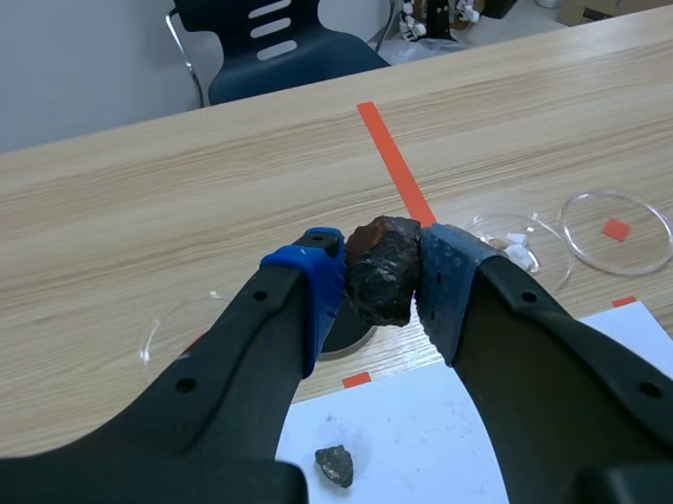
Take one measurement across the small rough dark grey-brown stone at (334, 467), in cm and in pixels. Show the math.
Real size ≈ 1.9 cm
Edges: (322, 470), (352, 464)
Size in the image = sqrt((352 - 322)^2 + (470 - 464)^2) = 31 px
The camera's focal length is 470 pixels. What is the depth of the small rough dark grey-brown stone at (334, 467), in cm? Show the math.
Distance = focal length * real size / size in the image = 470 * 1.9 / 31 = 28.8 cm
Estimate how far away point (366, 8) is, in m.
1.519
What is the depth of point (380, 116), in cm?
52.5
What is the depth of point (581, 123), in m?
0.492
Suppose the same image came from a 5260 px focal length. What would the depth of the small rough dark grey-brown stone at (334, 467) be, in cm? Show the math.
Distance = focal length * real size / size in the image = 5260 * 1.9 / 31 = 322.4 cm
